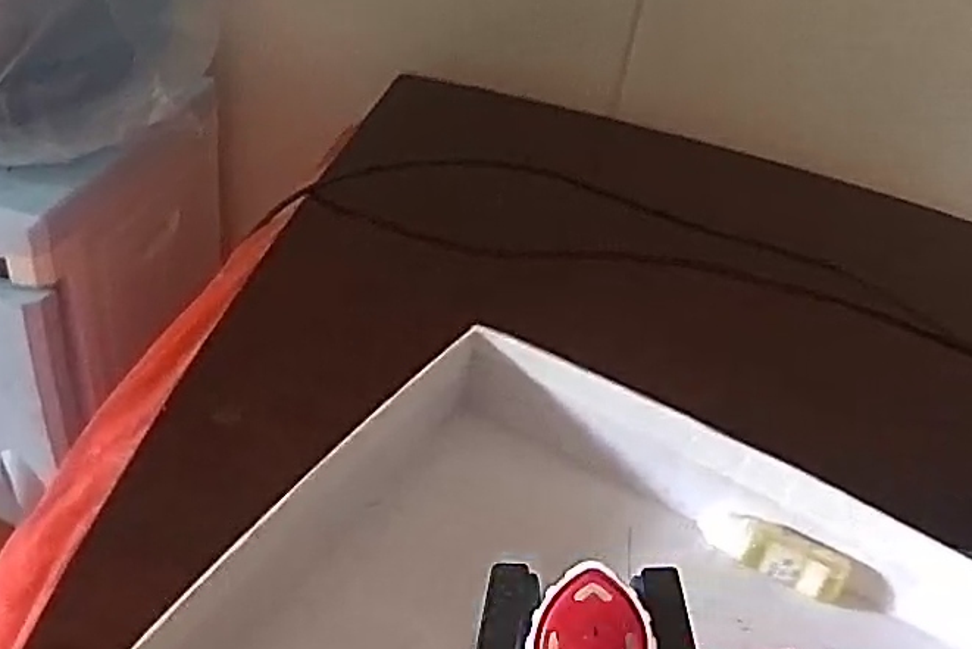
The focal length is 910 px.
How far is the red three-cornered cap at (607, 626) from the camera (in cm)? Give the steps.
True size ≈ 1.3 cm
Endpoints: (531, 626), (649, 626)
Apparent size = 649 - 531 = 118 px
Distance from the camera = focal length · true size / apparent size = 910 · 1.3 / 118 = 10.0 cm
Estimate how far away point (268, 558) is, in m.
0.278
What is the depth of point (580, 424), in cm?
36.9
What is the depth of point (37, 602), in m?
0.279
